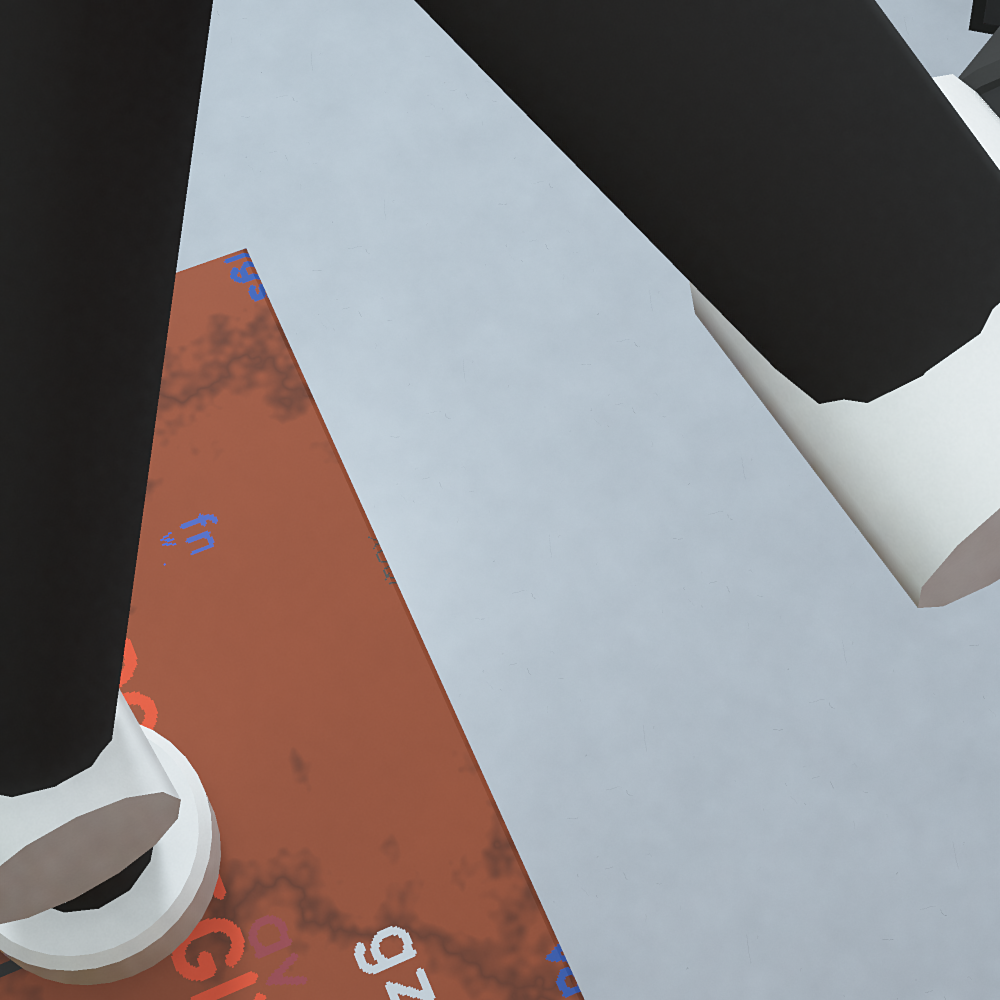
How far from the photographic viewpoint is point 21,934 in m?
0.599

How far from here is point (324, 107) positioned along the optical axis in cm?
184.0

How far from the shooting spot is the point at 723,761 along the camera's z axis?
1561mm

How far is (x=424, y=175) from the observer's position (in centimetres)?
180.8

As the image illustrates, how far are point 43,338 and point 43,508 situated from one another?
0.191 feet

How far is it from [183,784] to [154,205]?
1.163 feet

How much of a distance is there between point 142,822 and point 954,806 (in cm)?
115.3

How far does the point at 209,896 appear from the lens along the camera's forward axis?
2.074 feet

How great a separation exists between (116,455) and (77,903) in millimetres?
276

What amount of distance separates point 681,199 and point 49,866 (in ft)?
1.035

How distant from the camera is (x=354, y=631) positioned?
0.684m

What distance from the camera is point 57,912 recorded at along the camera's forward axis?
0.603m

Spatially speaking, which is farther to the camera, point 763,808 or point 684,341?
point 684,341

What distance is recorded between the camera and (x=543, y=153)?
1.823 metres

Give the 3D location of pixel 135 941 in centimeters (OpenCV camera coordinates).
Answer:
(-12.1, 14.6, 60.0)

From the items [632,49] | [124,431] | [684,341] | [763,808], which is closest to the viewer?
[632,49]

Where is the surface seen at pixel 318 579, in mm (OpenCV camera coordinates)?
(-69, 30, 693)

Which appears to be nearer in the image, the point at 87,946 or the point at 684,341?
the point at 87,946

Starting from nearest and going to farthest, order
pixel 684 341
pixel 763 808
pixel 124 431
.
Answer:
pixel 124 431, pixel 763 808, pixel 684 341

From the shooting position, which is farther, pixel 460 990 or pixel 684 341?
pixel 684 341

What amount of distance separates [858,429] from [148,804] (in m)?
0.271

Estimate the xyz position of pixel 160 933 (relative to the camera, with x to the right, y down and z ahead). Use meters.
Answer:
(-0.113, 0.145, 0.604)

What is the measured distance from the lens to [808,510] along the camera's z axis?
1664mm
